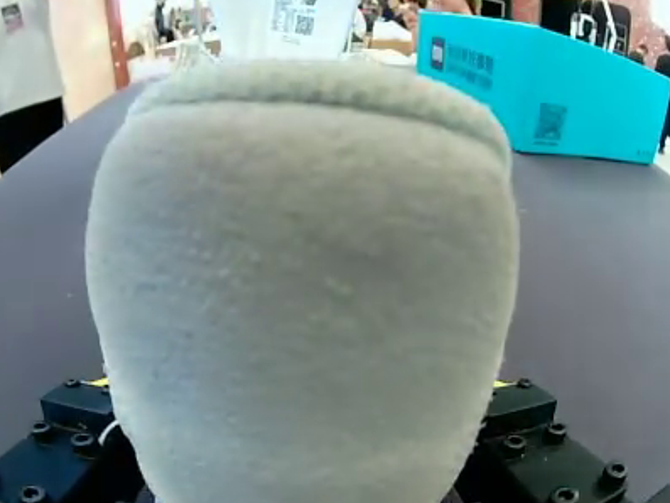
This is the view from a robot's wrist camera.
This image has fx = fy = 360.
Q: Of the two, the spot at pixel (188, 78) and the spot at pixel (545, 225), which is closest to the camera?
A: The nearer one is the spot at pixel (188, 78).
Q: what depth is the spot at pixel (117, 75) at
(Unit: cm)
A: I'd say 347.0 cm.
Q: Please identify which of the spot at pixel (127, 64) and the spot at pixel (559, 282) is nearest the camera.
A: The spot at pixel (559, 282) is closer.
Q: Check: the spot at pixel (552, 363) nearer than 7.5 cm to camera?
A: Nope
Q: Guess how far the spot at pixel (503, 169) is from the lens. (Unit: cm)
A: About 4.9 cm.
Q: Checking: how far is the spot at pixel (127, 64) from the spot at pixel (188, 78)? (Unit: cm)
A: Looks like 482.4 cm.
